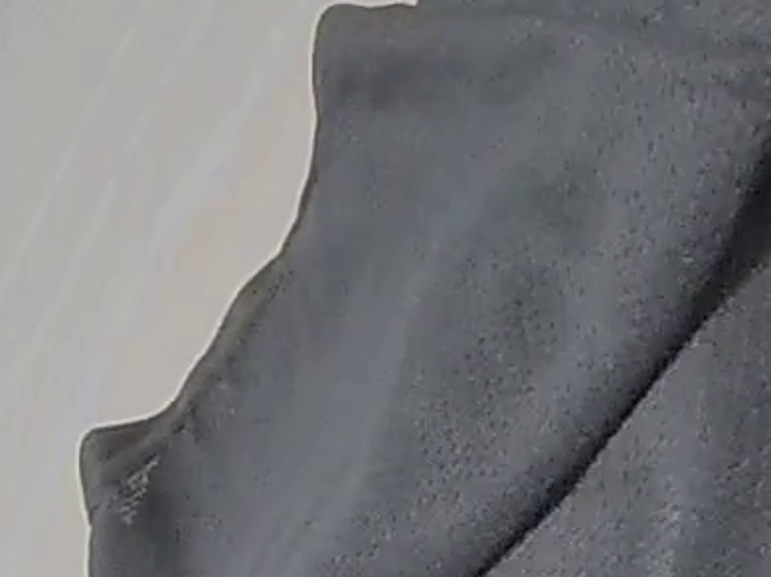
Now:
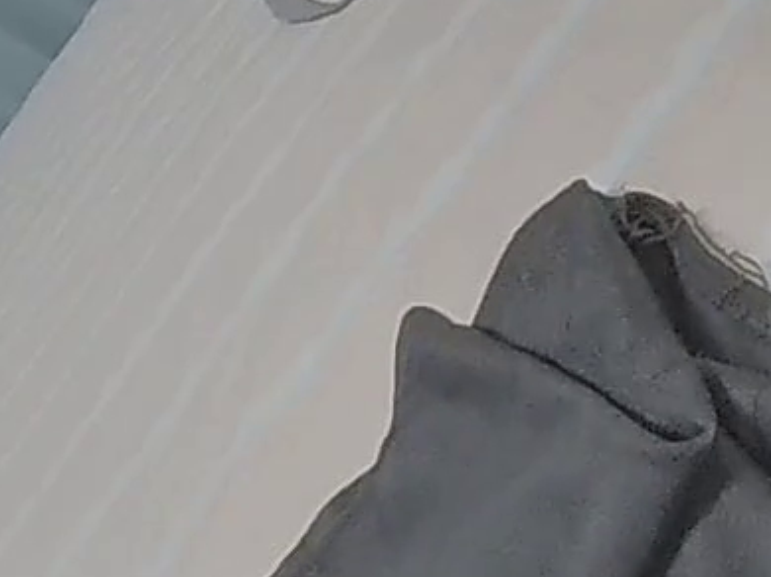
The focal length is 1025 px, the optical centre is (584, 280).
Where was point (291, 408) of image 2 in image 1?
[208, 193]
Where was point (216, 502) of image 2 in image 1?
[131, 328]
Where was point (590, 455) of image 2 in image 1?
[595, 115]
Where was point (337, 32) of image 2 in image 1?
out of view
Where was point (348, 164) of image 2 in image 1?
out of view
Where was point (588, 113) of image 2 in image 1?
out of view
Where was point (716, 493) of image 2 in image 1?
out of view
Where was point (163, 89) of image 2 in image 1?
out of view
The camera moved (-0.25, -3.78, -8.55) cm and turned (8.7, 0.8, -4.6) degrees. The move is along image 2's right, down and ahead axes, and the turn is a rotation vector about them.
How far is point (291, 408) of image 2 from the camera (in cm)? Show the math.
Match in image 1: (208, 193)
Lens distortion: too large to triangulate
Estimated depth ≈ 36.0 cm
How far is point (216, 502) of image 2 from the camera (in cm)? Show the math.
Match in image 1: (131, 328)
Lens distortion: too large to triangulate
Estimated depth ≈ 36.4 cm
